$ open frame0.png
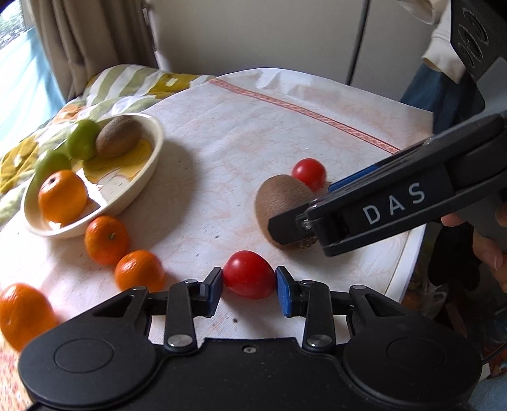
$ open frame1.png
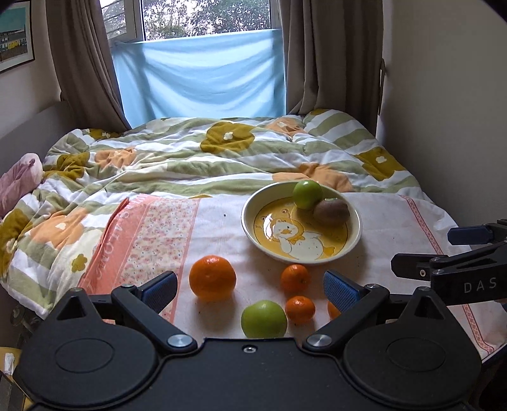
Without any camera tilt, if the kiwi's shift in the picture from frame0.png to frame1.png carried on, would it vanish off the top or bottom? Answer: bottom
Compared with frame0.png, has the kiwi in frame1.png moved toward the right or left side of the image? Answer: right
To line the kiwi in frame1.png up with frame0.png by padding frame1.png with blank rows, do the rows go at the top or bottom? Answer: bottom
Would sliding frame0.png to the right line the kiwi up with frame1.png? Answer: yes
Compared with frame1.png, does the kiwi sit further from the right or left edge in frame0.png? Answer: right
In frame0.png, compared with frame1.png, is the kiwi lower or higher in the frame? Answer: higher
